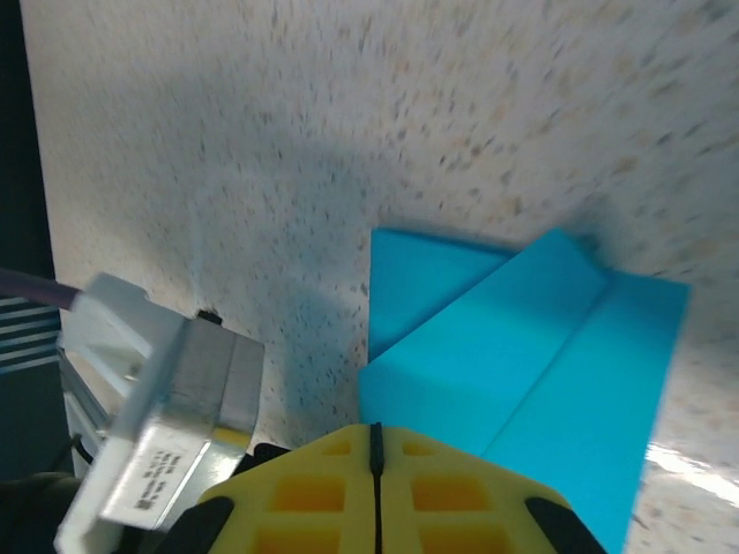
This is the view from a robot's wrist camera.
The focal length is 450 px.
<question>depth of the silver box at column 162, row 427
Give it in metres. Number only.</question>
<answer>0.101</answer>
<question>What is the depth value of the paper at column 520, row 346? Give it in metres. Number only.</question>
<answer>0.128</answer>
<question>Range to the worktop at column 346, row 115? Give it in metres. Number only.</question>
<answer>0.166</answer>
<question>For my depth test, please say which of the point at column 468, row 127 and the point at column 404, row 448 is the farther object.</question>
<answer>point at column 468, row 127</answer>
